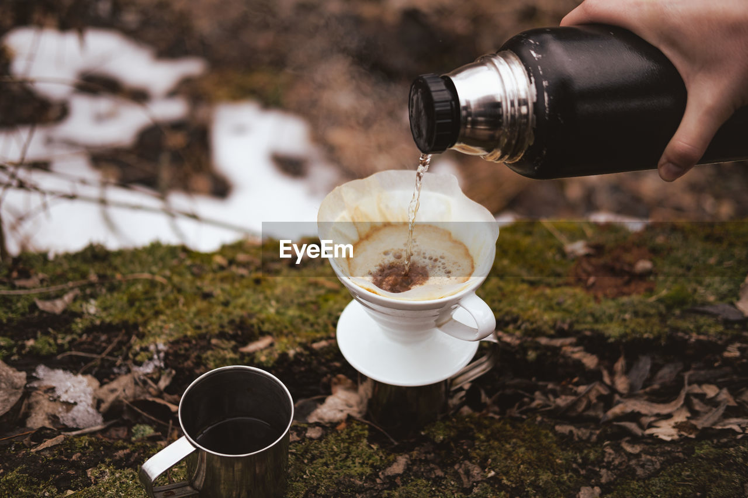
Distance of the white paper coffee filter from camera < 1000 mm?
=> Yes.
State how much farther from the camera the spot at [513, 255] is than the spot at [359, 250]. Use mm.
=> 163 mm.
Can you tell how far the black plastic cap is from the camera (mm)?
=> 464 mm.
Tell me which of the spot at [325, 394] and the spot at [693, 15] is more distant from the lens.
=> The spot at [325, 394].
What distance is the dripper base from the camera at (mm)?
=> 541 mm.
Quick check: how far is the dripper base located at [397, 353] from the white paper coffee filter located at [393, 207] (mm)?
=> 100 mm.
